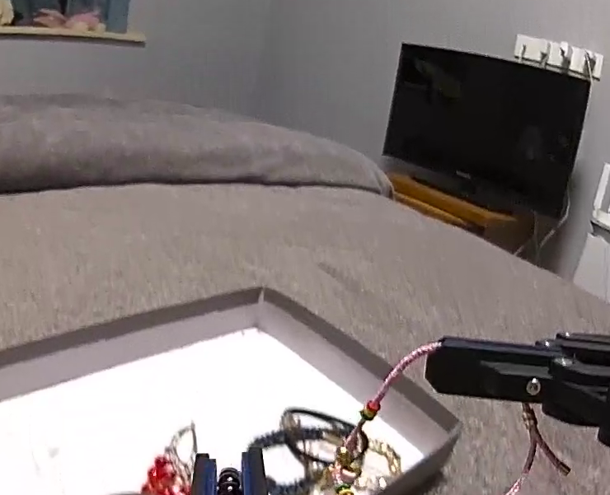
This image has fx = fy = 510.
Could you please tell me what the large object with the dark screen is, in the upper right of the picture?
A television
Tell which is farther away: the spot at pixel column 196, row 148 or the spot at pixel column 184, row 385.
the spot at pixel column 196, row 148
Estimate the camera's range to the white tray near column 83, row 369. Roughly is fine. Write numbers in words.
thirty centimetres
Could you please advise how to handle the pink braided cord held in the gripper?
Lift it slowly to avoid snagging
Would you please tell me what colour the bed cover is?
The bed cover is grey.
